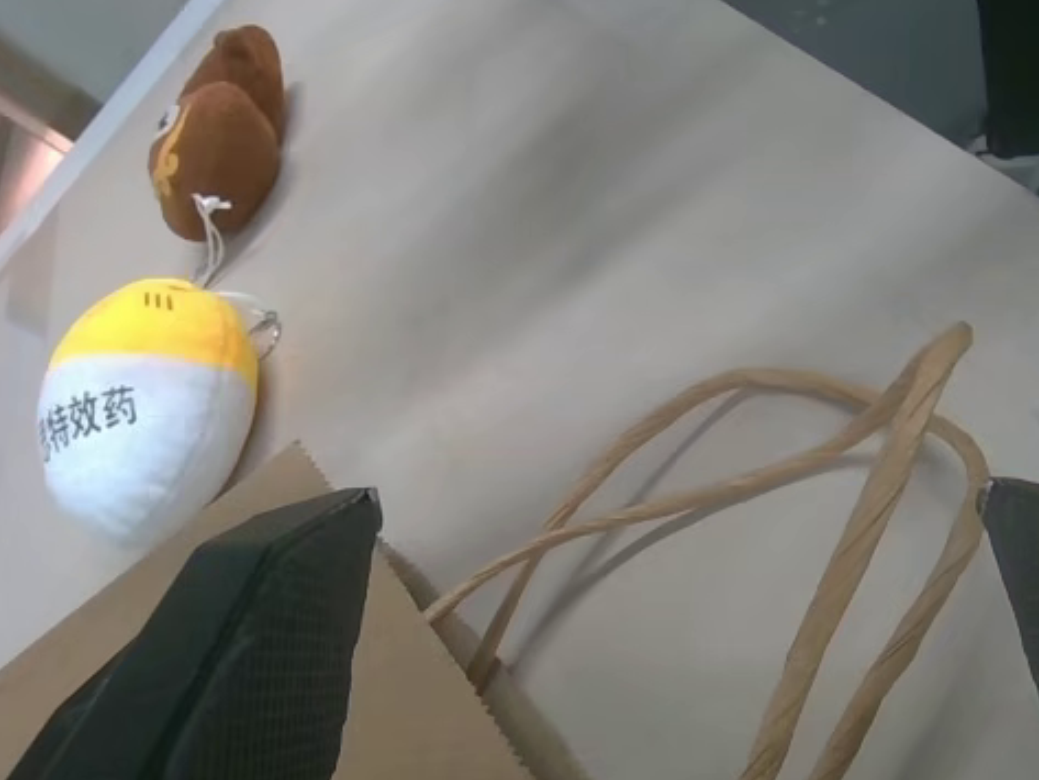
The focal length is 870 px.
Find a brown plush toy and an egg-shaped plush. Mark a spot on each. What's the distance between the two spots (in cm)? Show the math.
Brown plush toy: pixel (218, 139), depth ≈ 34.3 cm
Egg-shaped plush: pixel (150, 385), depth ≈ 25.5 cm
Difference across the image ≈ 10.9 cm
Depth difference = 34.3 − 25.5 = 8.8 cm
Total distance = √(difference across the image² + depth difference²) = √(10.9² + 8.8²) = 14.0 cm
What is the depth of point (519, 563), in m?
0.184
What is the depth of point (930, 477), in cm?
13.9
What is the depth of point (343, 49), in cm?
39.7
